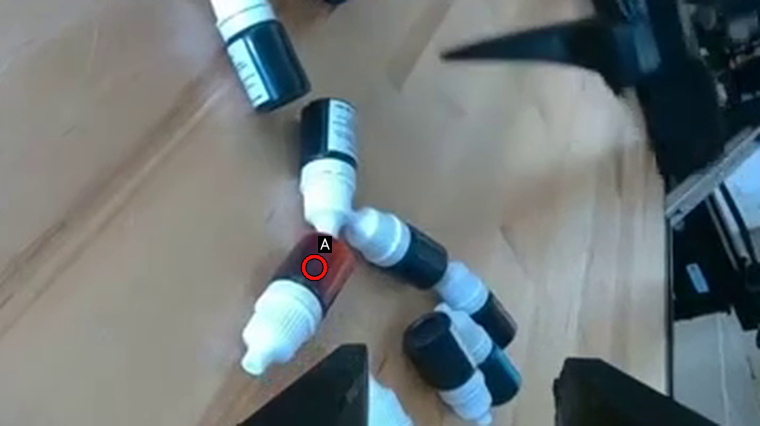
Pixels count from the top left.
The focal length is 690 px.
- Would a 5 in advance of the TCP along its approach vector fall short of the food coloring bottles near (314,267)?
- no
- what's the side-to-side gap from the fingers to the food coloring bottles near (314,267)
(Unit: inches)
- 1.4 in to the left
